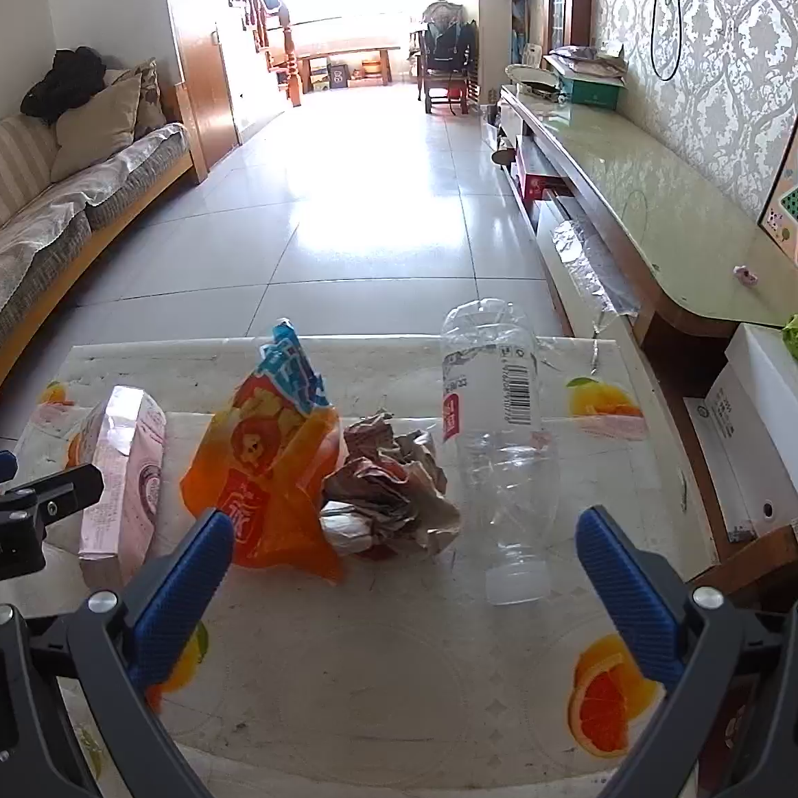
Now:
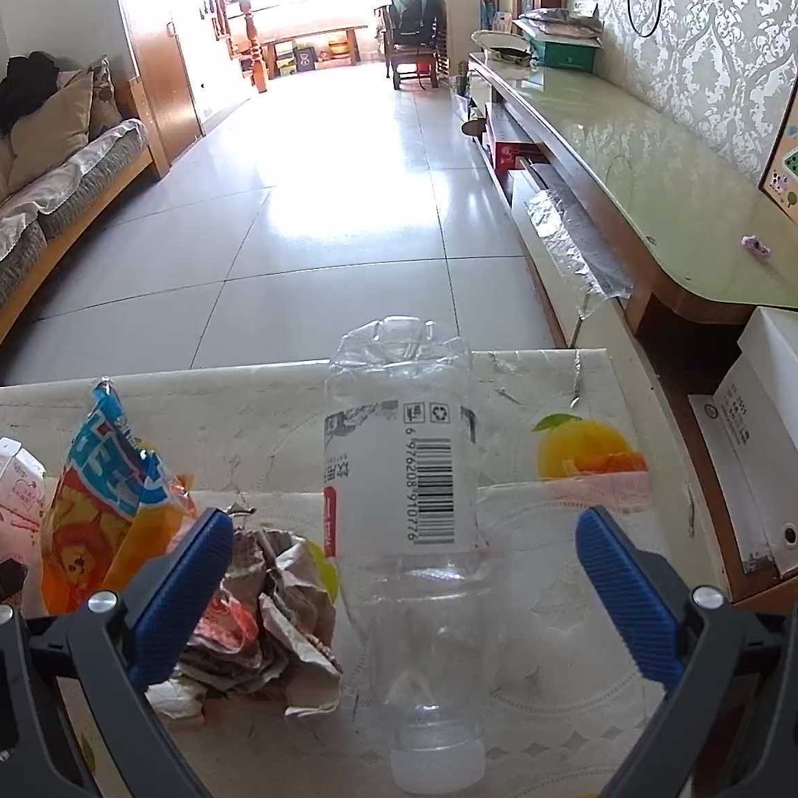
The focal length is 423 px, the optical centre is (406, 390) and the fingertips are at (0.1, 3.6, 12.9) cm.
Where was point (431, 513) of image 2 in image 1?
[517, 406]
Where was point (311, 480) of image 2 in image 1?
[415, 409]
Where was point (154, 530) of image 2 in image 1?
[320, 425]
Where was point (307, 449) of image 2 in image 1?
[411, 392]
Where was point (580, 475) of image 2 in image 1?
[598, 415]
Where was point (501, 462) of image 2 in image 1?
[546, 404]
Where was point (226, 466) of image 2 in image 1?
[347, 401]
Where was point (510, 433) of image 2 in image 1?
[551, 387]
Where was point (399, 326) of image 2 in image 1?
[491, 304]
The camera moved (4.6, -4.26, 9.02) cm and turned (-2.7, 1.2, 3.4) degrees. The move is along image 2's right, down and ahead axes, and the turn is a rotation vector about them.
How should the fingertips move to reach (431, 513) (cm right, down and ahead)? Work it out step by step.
Same point in image 1: (517, 406)
Lens distortion: small
Corrected for the turn = (517, 406) rotated by (2.7, -1.2, -3.4) degrees = (508, 380)
Parallax in y = 380 - 513 = -133 px
Pixels from centre = 380 - 390 = -10 px
Depth = (focal length * move down - pixels from centre * move ahead) / parallax = (423 * (-4.26) - (-10) * 9.02) / (-133) = (-1801.98 - (-90.2)) / (-133) = -1711.78 / (-133) = 12.9 cm
Right of the camera ≈ 0.8 cm
Down from the camera ≈ 3.9 cm
Offset = (right, down, depth) - fingertips = (0.8, 3.9, 12.9) - (0.1, 3.6, 12.9) = (0.7, 0.3, 0.0) cm
Between the fingers? yes
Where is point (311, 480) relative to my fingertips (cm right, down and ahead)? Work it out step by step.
Same point in image 1: (415, 409)
Lens distortion: small
Corrected for the turn = (415, 409) rotated by (2.7, -1.2, -3.4) degrees = (407, 389)
Parallax in x = 407 - 311 = 96 px
Pixels from centre = 407 - 406 = 1 px
Depth = (focal length * move right - pixels from centre * move ahead) / parallax = (423 * 4.6 - 1 * 9.02) / 96 = (1945.8 - 9.02) / 96 = 1936.78 / 96 = 20.2 cm
Right of the camera ≈ -4.7 cm
Down from the camera ≈ 4.4 cm
Offset = (right, down, depth) - fingertips = (-4.7, 4.4, 20.2) - (0.1, 3.6, 12.9) = (-4.8, 0.8, 7.3) cm
Between the fingers? no
